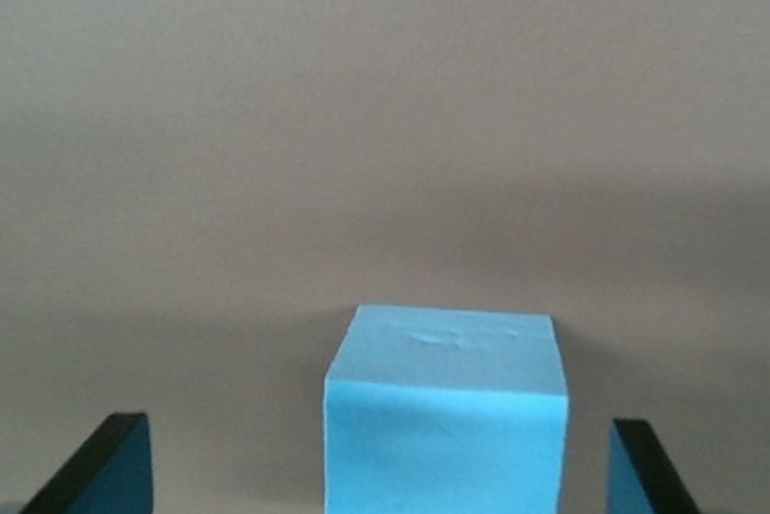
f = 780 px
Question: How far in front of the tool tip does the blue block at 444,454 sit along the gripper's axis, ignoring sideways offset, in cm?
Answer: approx. 2.7 cm

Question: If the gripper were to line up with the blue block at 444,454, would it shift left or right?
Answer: right

